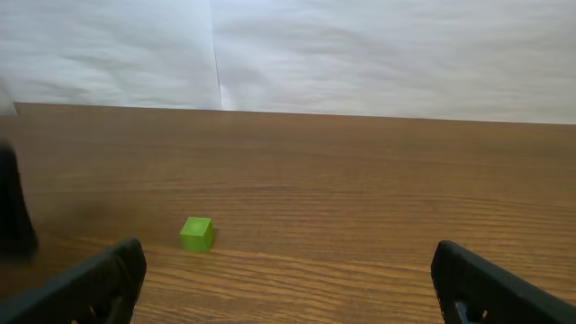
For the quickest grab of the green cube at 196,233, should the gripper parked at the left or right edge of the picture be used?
Left.
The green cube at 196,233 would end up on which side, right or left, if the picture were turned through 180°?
Right.
